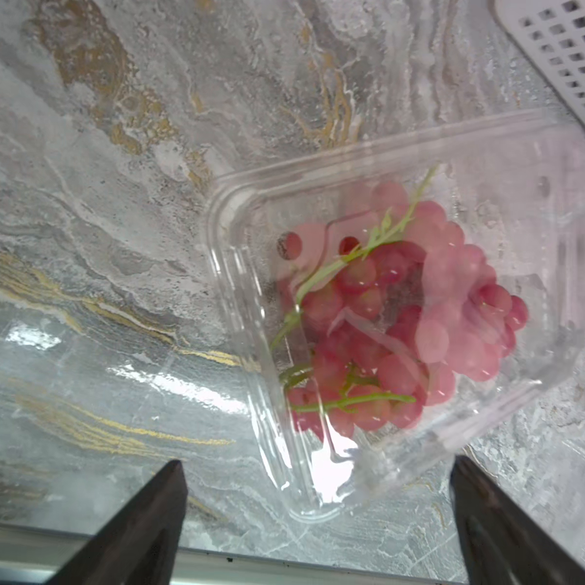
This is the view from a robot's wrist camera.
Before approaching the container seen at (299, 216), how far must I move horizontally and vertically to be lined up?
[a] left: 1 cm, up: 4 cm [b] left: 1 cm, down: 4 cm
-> a
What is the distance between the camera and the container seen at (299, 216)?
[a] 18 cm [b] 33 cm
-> a
